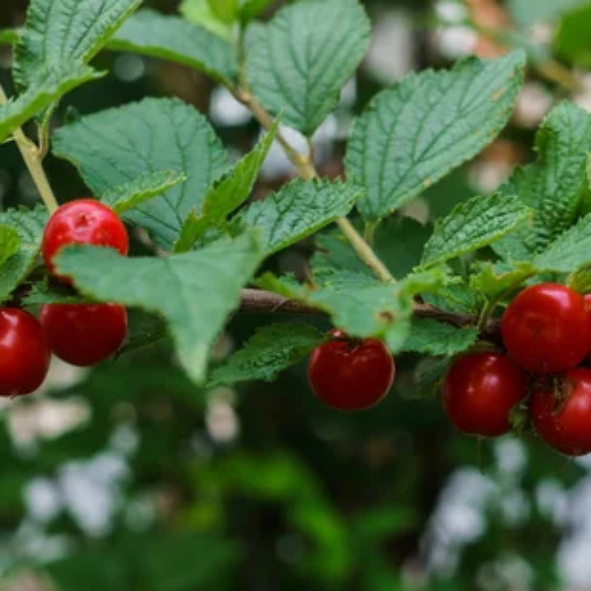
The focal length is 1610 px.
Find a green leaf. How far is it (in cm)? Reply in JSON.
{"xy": [171, 289], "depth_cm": 18.5}
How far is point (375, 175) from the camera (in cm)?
25.2
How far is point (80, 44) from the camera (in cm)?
22.6
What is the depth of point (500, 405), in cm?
23.1
